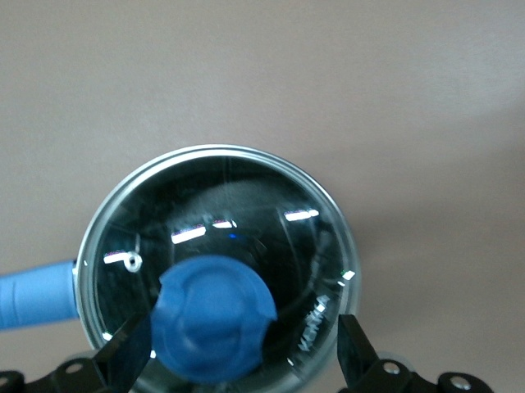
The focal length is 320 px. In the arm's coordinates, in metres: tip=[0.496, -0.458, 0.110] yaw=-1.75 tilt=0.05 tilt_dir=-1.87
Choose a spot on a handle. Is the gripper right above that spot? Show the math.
Handle: at (37, 296)
Going straight down, the gripper lands at: (245, 320)
Offset right in the image ≈ -0.128 m
Offset up in the image ≈ 0.002 m
Image right, in the arm's axes = (cos(yaw), sin(yaw)) = (cos(-1.75), sin(-1.75)) = (-0.178, -0.984)
Image up, in the arm's axes = (-sin(yaw), cos(yaw)) = (0.984, -0.178)
Move = offset right × image right + offset up × image up = -0.128 × (-0.178, -0.984) + 0.002 × (0.984, -0.178) = (0.025, 0.126) m
New position = tip + move = (0.496, -0.458) + (0.025, 0.126) = (0.521, -0.332) m
Distance to move = √(0.025² + 0.126²) = 0.128 m
Lined up (within 0.02 m)? 0.128 ≥ 0.02, so no
